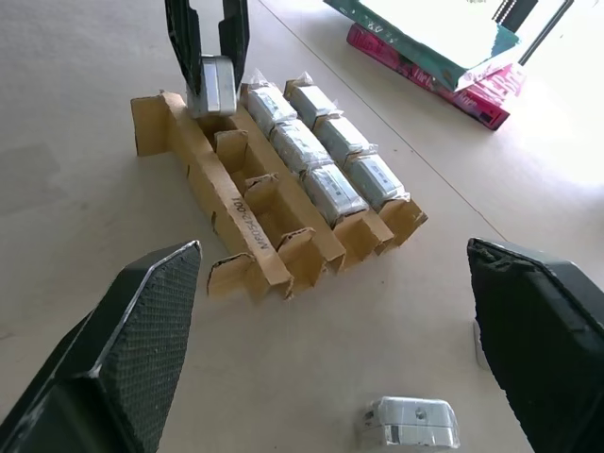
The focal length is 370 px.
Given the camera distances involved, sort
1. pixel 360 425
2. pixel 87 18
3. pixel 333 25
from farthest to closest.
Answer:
1. pixel 333 25
2. pixel 87 18
3. pixel 360 425

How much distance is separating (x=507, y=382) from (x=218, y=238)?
217 mm

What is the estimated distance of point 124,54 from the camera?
1.190 feet

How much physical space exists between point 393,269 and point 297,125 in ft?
0.446

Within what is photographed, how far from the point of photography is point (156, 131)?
0.285 m

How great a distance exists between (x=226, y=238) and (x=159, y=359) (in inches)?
7.28

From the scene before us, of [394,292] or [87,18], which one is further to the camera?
[87,18]

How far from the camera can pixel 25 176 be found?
9.99 inches

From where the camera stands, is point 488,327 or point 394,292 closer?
point 488,327

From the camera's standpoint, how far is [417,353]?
0.256 metres

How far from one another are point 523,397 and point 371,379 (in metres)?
0.176

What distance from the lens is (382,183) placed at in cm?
28.4

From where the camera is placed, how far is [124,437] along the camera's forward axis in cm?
6.1

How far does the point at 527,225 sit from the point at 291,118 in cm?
26.5

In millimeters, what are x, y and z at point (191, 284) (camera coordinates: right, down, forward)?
(-27, 15, 95)

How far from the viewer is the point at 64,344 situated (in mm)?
60

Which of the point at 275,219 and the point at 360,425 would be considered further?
the point at 275,219

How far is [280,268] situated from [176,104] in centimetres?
15.0

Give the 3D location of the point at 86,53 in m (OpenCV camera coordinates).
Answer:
(-0.200, -0.163, 0.349)

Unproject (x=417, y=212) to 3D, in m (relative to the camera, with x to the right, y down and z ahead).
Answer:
(0.093, -0.010, 0.290)

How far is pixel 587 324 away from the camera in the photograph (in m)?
0.061

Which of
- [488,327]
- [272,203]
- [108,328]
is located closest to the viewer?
[108,328]

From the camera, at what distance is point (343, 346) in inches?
9.63
